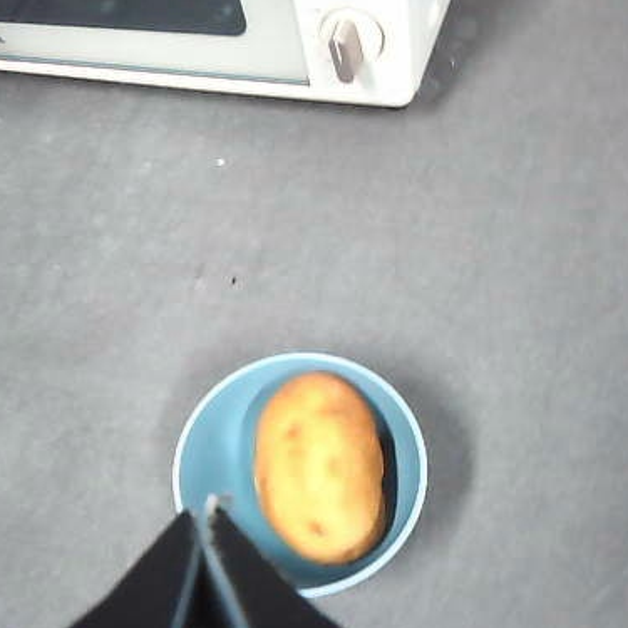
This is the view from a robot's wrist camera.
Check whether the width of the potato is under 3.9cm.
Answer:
no
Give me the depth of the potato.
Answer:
35.1cm
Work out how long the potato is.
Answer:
9.3cm
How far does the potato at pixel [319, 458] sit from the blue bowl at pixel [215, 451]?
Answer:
7.0cm
